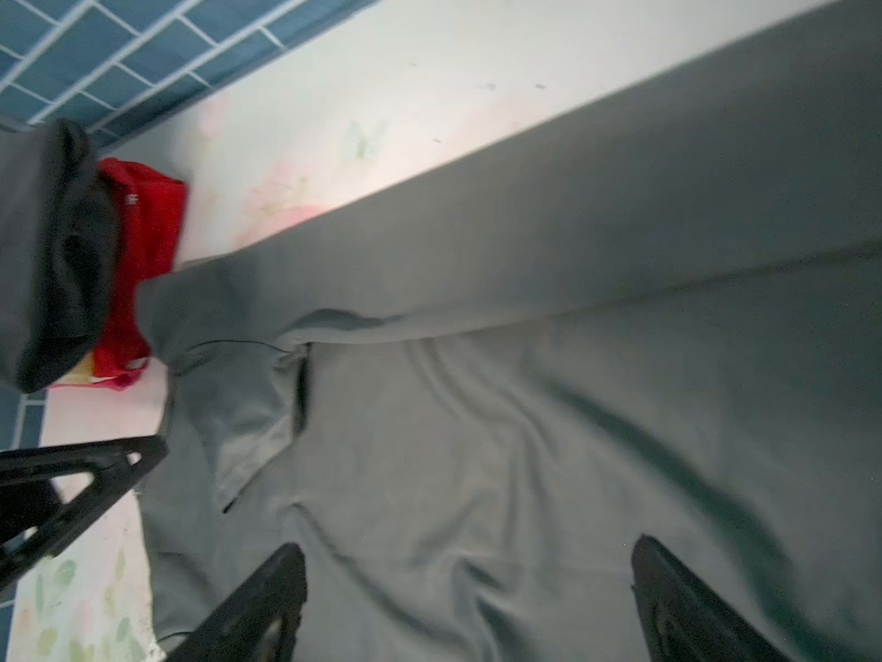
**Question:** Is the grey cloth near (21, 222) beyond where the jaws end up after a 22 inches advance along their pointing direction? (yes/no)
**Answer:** No.

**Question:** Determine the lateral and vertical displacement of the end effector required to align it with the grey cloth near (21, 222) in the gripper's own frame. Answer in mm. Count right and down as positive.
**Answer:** [-354, -35]

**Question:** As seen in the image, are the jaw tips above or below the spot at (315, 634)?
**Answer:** Above.

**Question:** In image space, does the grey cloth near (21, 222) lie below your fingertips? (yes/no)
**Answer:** No.

